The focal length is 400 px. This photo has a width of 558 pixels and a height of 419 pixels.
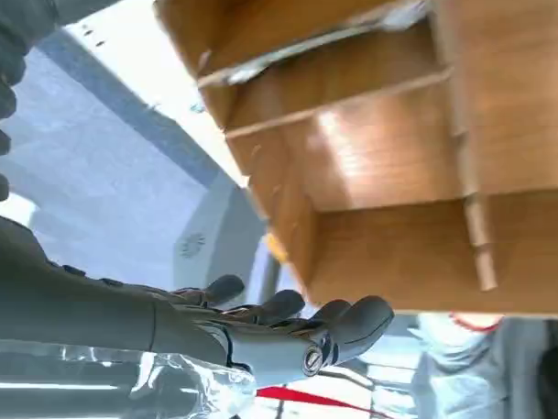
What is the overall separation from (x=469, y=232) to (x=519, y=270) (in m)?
0.031

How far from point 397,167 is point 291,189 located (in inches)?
2.38

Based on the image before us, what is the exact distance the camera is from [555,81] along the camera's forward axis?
0.537 ft

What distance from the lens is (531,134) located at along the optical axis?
181 mm

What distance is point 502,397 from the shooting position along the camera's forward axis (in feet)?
1.926

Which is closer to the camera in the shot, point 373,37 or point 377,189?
point 373,37

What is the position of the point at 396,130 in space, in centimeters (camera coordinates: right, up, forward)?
(5.9, 4.0, 20.3)

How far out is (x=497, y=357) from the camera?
23.64 inches

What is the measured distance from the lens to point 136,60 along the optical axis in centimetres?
23.8

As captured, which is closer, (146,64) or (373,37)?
(373,37)

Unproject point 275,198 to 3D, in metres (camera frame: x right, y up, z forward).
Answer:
(-0.002, 0.006, 0.219)

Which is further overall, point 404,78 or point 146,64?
point 146,64

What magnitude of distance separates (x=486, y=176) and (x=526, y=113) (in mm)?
37

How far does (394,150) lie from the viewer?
21.1 centimetres

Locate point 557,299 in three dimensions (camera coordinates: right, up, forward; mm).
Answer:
(118, -38, 168)

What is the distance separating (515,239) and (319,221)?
0.110 meters

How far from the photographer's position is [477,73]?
17.1cm

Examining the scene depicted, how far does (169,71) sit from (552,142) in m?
0.209

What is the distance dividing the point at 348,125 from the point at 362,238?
0.068 meters

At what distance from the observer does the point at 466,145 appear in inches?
5.76

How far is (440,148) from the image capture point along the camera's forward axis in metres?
0.202
